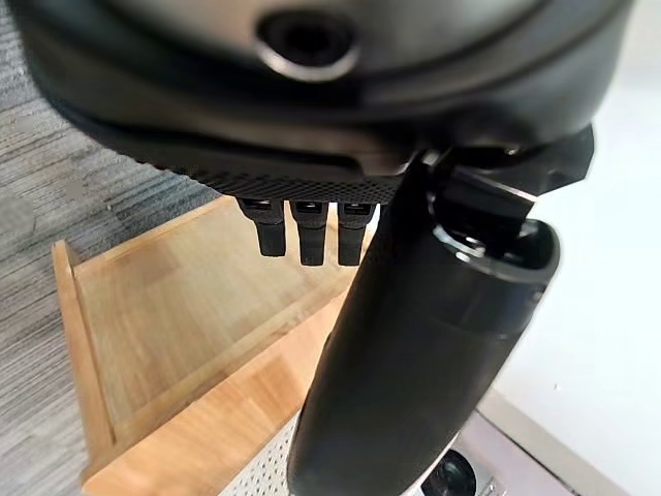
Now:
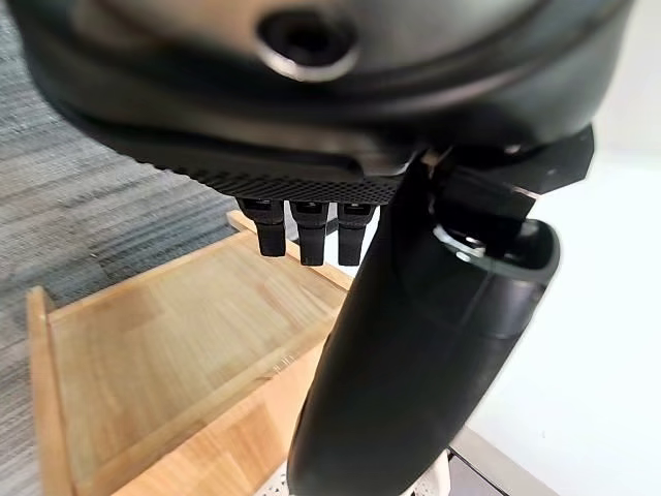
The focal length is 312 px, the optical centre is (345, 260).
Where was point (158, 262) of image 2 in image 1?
[173, 215]
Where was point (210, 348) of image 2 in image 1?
[228, 303]
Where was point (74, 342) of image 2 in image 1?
[101, 295]
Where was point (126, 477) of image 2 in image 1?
[158, 421]
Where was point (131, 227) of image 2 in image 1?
[143, 179]
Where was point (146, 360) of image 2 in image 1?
[168, 313]
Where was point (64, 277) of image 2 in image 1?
[84, 230]
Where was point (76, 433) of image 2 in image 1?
[111, 380]
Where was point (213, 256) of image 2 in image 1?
[226, 208]
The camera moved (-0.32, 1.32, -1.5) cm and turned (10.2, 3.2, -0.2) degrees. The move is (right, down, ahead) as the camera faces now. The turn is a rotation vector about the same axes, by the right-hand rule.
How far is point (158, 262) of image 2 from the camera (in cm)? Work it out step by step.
Same point in image 1: (173, 215)
Lens distortion: small
With the camera's turn undone = (173, 215) rotated by (-10.2, -3.2, 0.2) degrees = (151, 270)
Disparity in y = 270 - 262 = 8 px, too small to triangulate
Estimated depth ≈ 64.4 cm
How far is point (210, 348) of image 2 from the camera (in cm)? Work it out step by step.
Same point in image 1: (228, 303)
Lens distortion: small
With the camera's turn undone = (228, 303) rotated by (-10.2, -3.2, 0.2) degrees = (202, 363)
Disparity in y = 363 - 348 = 15 px
Pixels from centre = 363 - 260 = 103 px
Depth = (focal length × move down - pixels from centre × move ahead) / disparity = (312 × 1.32 - 103 × (-1.5)) / 15 = (411.84 - (-154.5)) / 15 = 566.34 / 15 = 37.8 cm
